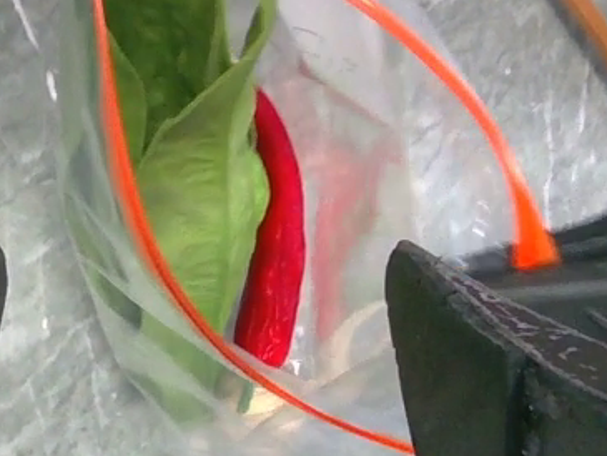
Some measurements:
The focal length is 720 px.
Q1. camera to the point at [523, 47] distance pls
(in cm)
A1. 56.4

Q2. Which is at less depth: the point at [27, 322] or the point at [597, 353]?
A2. point at [597, 353]

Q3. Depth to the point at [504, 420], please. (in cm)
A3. 9.3

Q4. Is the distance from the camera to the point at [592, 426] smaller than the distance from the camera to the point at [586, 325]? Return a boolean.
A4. True

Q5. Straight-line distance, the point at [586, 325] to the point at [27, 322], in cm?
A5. 24.5

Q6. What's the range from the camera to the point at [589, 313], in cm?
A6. 17.1

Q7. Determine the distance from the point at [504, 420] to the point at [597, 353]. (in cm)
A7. 1.4

